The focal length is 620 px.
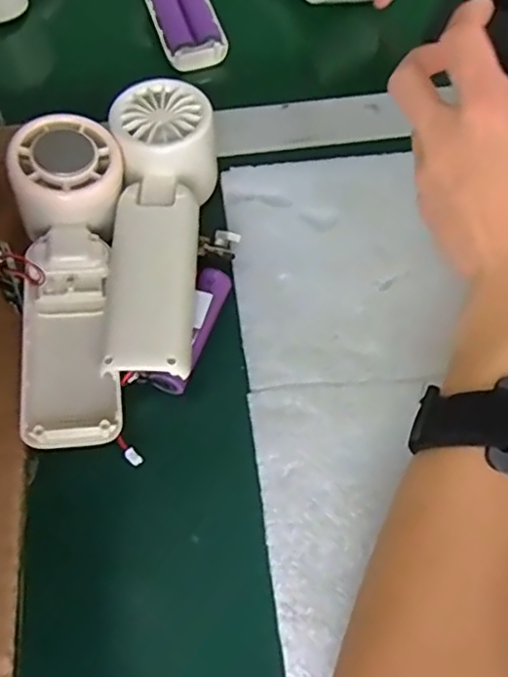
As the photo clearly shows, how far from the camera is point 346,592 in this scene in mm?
258

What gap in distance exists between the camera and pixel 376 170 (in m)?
0.354

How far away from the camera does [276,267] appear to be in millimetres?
329

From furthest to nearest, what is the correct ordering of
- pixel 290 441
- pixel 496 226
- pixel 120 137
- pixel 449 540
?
1. pixel 120 137
2. pixel 290 441
3. pixel 496 226
4. pixel 449 540

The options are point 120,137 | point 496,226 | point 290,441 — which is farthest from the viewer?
point 120,137

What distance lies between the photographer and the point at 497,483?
0.711 feet

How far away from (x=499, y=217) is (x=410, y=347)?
3.17 inches

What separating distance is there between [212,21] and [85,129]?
0.524ft

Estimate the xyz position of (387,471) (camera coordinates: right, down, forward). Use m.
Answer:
(0.058, 0.058, 0.275)

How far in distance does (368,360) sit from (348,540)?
0.275 feet

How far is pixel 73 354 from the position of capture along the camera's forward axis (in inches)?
11.86

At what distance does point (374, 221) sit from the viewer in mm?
341

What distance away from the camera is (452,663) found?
0.200 meters

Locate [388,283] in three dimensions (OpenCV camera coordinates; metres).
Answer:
(0.070, -0.029, 0.324)

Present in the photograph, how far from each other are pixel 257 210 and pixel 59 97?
0.265 meters

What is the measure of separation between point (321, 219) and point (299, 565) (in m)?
0.179

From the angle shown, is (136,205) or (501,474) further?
(136,205)

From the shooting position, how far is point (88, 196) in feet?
1.004

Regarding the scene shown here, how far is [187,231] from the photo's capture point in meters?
0.314

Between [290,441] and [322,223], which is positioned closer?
[290,441]

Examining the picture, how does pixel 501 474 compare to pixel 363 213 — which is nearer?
pixel 501 474

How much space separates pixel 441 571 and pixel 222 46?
14.08 inches

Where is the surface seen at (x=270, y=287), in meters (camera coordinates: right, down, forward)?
(0.009, -0.026, 0.323)
